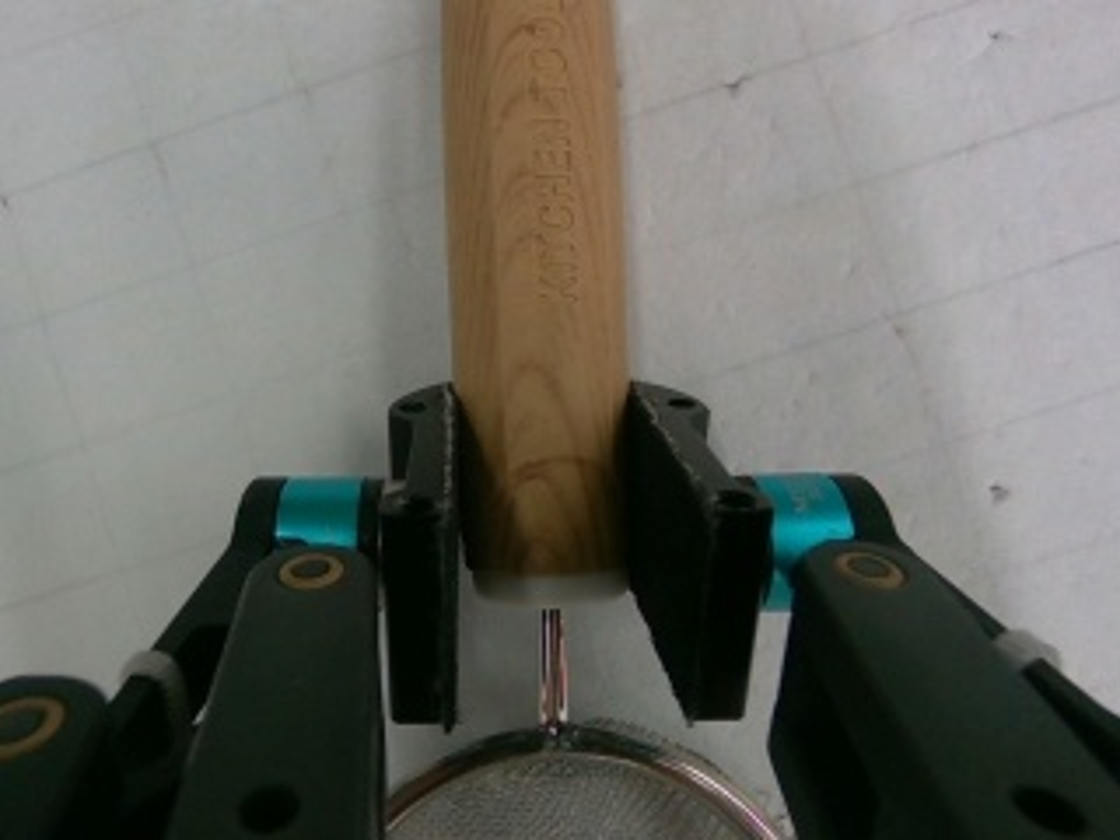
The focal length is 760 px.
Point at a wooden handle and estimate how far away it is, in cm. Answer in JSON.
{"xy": [526, 47], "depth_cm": 8.4}
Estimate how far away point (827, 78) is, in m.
0.11
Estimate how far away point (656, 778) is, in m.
0.10
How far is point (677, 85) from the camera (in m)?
0.11
